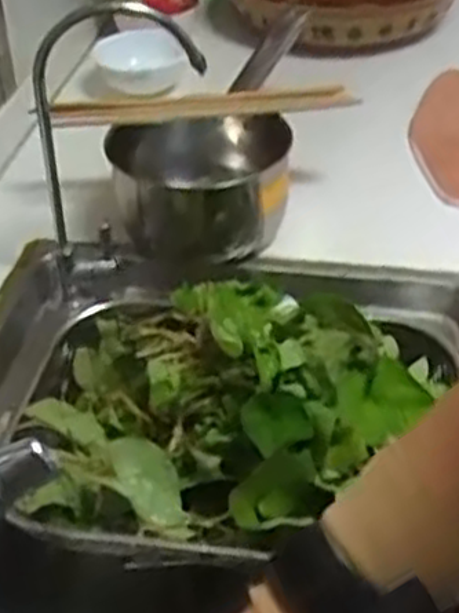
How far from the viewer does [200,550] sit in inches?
24.31

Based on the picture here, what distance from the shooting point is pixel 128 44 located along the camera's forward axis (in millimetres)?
1033

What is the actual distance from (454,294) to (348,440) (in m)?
0.20

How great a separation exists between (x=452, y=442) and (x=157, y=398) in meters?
0.26

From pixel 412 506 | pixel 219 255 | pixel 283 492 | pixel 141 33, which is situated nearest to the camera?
pixel 412 506

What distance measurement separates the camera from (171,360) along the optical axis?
2.239 ft

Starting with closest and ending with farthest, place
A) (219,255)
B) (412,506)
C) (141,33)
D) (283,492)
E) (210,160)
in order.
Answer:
(412,506)
(283,492)
(219,255)
(210,160)
(141,33)

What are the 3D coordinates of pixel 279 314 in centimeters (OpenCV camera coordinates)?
(3.6, 0.5, 67.0)

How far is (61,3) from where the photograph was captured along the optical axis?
1.19m

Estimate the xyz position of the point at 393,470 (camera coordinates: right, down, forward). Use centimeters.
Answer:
(7.7, 7.6, 44.8)

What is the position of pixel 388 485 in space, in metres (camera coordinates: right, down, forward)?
(0.074, 0.083, 0.446)

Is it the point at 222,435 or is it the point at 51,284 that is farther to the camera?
the point at 51,284

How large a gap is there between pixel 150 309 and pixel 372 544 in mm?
405

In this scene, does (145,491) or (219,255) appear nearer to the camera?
(145,491)

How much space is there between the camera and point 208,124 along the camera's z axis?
0.86 meters

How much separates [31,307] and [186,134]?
217 mm

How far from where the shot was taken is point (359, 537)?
450 mm

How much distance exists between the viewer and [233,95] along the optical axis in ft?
2.63

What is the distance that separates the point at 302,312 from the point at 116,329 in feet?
0.63

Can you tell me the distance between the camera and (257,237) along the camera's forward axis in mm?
789

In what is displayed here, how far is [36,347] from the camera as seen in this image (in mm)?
768

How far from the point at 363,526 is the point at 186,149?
50.3 cm
